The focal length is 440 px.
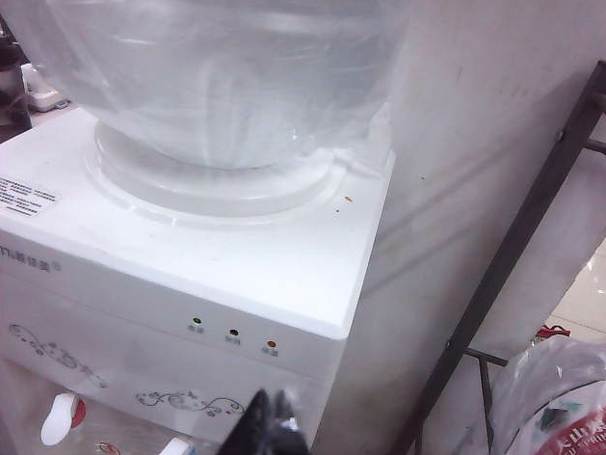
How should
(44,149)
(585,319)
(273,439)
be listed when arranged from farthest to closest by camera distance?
(585,319) > (44,149) > (273,439)

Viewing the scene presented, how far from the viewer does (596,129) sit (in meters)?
0.39

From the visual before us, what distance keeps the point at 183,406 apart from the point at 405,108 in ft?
1.12

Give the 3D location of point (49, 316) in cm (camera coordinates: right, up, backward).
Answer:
(-17.4, -6.1, -30.5)

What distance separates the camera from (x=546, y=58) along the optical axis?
15.24 inches

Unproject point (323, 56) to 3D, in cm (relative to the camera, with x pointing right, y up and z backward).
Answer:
(1.1, 9.1, -23.3)

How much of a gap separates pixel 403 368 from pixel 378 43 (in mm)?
534

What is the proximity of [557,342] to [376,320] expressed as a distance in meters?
0.22

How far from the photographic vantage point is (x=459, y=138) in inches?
17.71

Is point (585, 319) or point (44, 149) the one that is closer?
point (44, 149)

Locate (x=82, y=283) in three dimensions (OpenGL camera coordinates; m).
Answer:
(-0.138, -0.035, -0.277)

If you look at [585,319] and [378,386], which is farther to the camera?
[585,319]

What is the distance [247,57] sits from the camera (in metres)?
0.22

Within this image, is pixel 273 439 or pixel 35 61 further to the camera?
pixel 35 61

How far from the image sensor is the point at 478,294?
0.53 m

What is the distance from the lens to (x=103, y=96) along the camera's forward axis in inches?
9.34

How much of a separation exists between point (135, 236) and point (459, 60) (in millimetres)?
327

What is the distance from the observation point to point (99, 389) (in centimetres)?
33.7

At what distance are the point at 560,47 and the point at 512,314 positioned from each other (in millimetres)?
316

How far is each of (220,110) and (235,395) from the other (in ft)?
0.61

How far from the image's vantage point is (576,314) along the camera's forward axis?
1.53 m

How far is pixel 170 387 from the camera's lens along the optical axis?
1.016ft

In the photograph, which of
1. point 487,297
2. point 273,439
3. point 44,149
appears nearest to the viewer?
point 273,439
